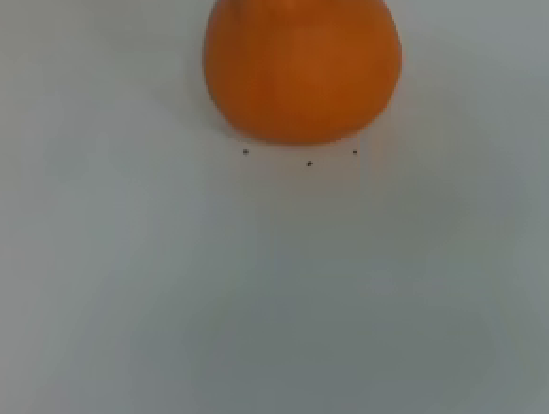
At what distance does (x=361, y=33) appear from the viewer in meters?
0.459

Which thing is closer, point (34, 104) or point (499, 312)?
point (499, 312)

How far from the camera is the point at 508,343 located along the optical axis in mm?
427

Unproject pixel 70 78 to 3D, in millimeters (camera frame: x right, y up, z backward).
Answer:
(-95, 60, -542)

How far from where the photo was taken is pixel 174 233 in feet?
1.563

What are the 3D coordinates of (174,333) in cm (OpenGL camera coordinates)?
(-3.9, -4.9, -44.4)

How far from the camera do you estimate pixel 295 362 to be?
1.411 ft

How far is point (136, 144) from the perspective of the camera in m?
0.511

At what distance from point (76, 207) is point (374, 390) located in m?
0.156

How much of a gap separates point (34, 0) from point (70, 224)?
0.489 feet

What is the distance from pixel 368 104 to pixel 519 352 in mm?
121

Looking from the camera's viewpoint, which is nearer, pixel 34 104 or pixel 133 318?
pixel 133 318

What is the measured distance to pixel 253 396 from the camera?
0.422m

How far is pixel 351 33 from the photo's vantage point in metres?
0.455

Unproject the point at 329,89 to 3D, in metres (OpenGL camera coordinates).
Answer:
(0.022, 0.047, -0.456)

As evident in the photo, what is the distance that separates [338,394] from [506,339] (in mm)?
68

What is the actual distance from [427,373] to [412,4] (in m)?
0.210

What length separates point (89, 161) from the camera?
50.7 cm

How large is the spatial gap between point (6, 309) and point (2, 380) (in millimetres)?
34

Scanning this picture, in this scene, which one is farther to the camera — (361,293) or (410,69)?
(410,69)

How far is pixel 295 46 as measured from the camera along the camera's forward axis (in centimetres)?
44.7
